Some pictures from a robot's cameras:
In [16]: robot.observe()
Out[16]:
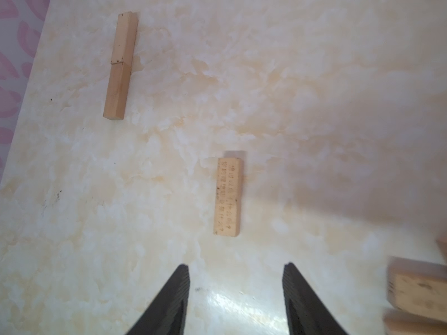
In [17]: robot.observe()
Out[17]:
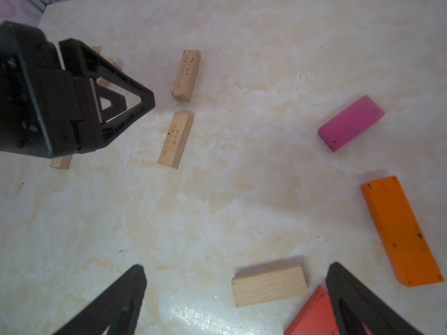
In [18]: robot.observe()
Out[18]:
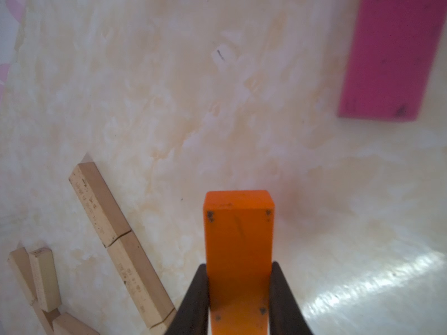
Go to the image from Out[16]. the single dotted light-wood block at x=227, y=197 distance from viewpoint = 19.9 centimetres
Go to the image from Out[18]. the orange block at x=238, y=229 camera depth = 7.1 centimetres
